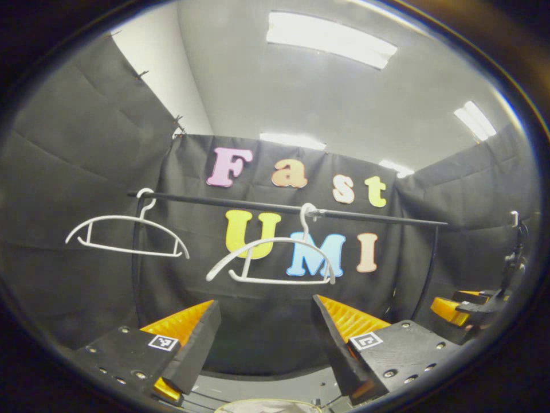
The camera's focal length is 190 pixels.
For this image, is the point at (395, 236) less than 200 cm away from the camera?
Yep
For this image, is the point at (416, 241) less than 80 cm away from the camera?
Nope
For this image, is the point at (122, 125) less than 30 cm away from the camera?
Nope
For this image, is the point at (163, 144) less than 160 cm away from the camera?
Yep
